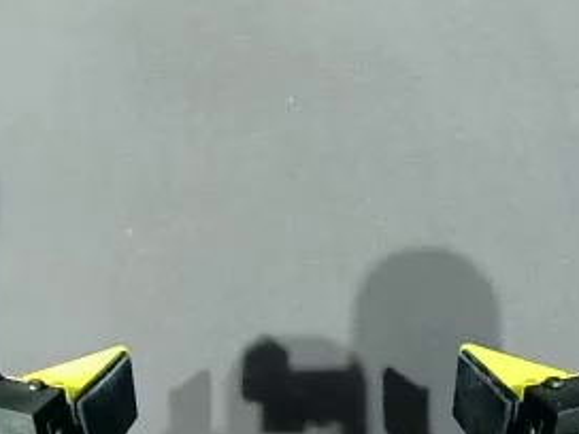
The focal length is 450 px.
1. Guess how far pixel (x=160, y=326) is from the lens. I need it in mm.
226 millimeters or so.
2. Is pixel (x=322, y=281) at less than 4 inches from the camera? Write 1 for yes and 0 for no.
0
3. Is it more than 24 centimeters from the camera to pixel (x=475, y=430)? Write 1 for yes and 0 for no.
0
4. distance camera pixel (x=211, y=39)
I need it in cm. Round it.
Looks like 28 centimeters.
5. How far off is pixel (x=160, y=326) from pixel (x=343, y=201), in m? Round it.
It's about 0.12 meters.
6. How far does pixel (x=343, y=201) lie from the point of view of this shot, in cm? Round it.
Approximately 23 centimeters.
